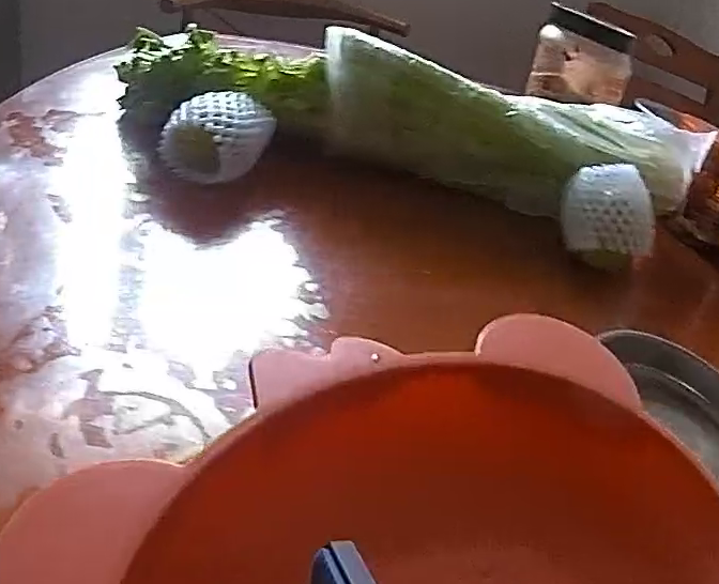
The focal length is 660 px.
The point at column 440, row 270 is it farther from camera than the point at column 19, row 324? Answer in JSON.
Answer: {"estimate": true}
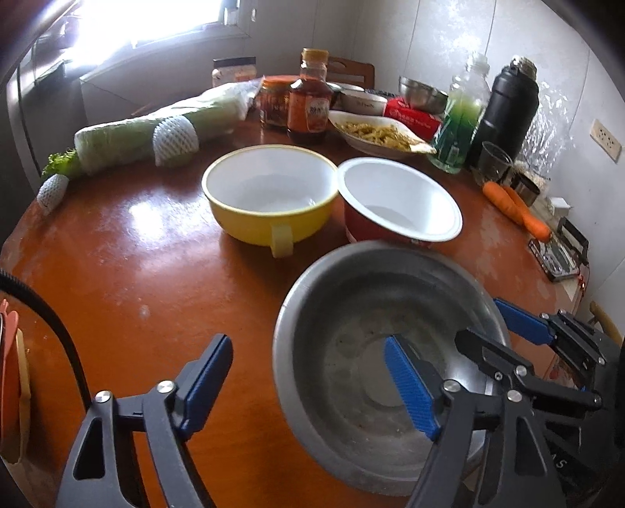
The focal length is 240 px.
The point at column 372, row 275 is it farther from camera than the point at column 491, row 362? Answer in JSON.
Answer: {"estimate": true}
